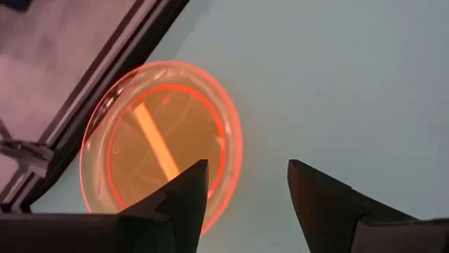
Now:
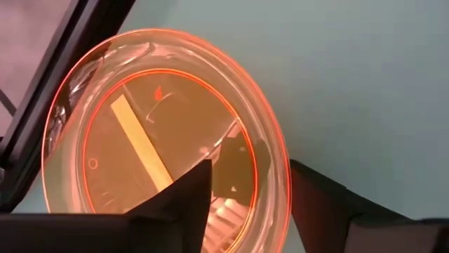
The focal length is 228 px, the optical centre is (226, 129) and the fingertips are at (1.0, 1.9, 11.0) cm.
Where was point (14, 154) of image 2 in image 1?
[61, 143]
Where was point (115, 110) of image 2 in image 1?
[137, 113]
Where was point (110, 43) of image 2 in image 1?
[138, 70]
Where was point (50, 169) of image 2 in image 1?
[85, 155]
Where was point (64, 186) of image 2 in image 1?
[93, 167]
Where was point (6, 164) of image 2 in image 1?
[54, 150]
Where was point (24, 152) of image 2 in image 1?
[68, 141]
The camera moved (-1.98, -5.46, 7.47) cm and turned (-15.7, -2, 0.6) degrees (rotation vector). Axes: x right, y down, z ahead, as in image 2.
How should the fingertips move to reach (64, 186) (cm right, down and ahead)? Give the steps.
In image 1: (93, 167)
Lens distortion: small
With the camera's turn undone = (93, 167) rotated by (15.7, 2, -0.6) degrees = (105, 105)
Disparity in y = 105 − 186 = -81 px
Pixels from centre = 105 − 129 = -24 px
Depth = (focal length × move down − pixels from centre × move ahead) / disparity = (228 × (-5.46) − (-24) × 7.47) / (-81) = (-1244.88 − (-179.28)) / (-81) = -1065.6 / (-81) = 13.2 cm
Right of the camera ≈ -9.6 cm
Down from the camera ≈ 3.3 cm
From the fingertips = (right, down, depth) − fingertips = (-9.6, 3.3, 13.2) − (1.0, 1.9, 11.0) = (-10.6, 1.4, 2.2) cm
Between the fingers? no
